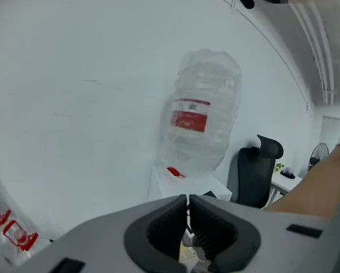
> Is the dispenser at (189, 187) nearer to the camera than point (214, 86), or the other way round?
point (214, 86)
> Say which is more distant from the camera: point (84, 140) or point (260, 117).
point (260, 117)
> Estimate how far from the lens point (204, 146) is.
~0.329 m
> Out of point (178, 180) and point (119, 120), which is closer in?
point (178, 180)
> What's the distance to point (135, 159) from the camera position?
~0.508 m
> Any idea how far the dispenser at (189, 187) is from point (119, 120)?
~0.393 m
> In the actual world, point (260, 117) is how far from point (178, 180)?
~0.845 m
